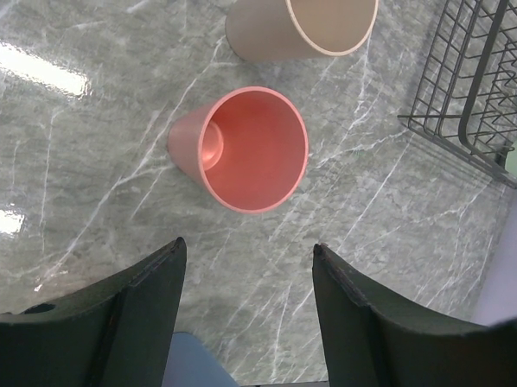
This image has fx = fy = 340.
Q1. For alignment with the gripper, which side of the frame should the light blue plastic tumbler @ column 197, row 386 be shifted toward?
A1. Right

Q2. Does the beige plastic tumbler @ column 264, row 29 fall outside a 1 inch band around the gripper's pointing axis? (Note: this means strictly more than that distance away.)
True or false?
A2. False

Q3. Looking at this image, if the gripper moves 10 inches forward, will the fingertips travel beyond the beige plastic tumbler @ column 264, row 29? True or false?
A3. True

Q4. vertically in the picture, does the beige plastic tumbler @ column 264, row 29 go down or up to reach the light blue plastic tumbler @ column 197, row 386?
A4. Down

